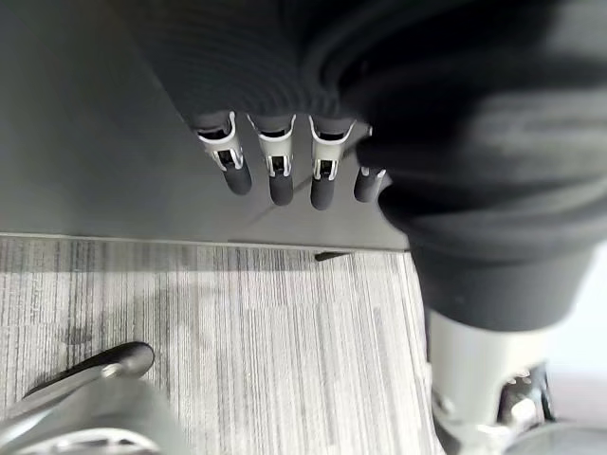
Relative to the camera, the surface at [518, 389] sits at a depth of 8.3 cm.
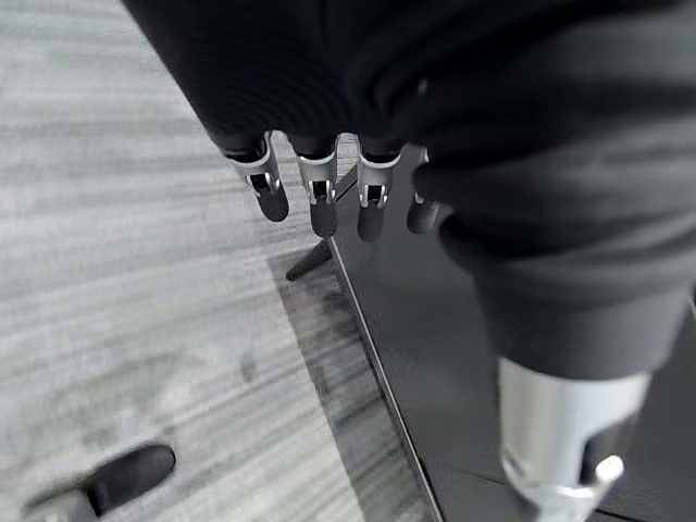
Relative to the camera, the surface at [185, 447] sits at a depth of 52.8 cm.
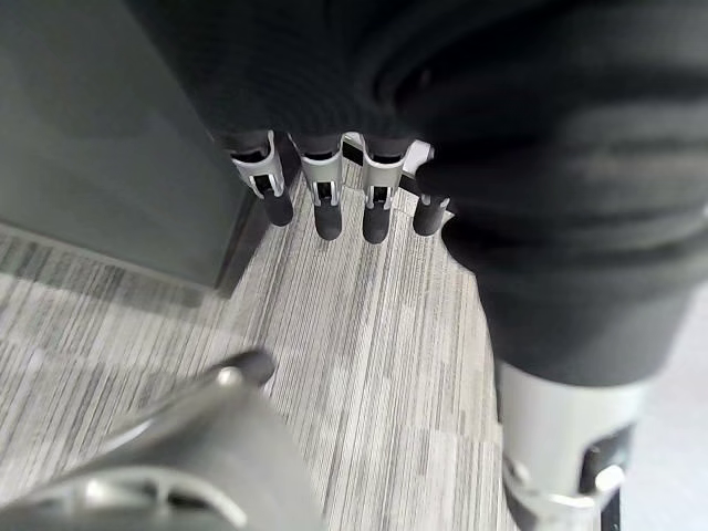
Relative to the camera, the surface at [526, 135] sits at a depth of 5.2 cm.
